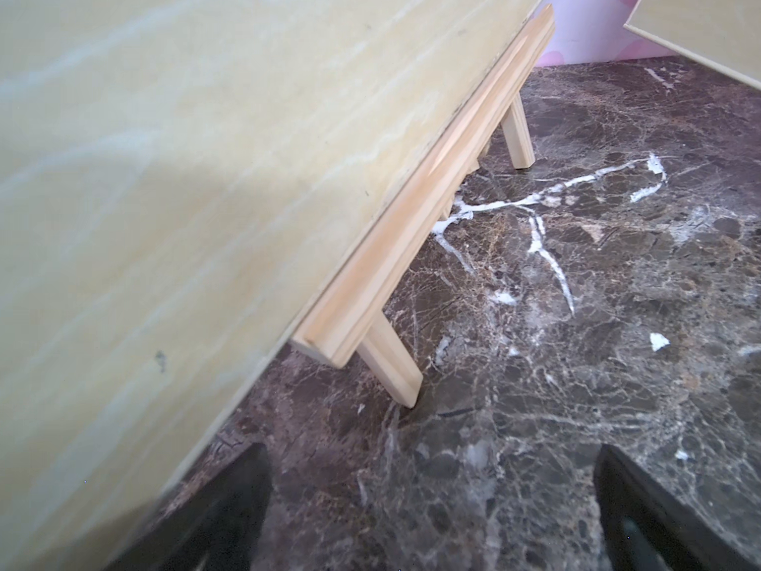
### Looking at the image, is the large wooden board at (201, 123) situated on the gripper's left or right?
Left.

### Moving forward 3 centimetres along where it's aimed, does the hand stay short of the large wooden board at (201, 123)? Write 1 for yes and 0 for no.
0

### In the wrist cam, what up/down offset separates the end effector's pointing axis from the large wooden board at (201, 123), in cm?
8.3 centimetres up.

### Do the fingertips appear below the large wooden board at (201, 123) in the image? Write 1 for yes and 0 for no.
1.

